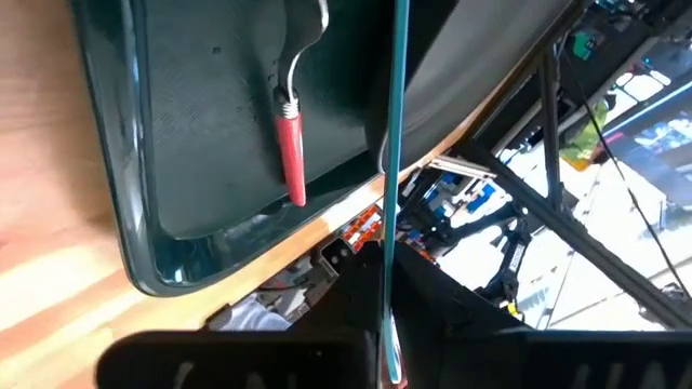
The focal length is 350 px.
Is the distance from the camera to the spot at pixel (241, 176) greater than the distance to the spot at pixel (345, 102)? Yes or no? no
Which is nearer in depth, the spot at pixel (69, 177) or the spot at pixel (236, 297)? The spot at pixel (69, 177) is closer to the camera.
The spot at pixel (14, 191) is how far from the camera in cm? The camera is 9.0 cm from the spot at pixel (14, 191).
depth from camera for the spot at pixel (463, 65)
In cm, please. 30.6 cm or so.
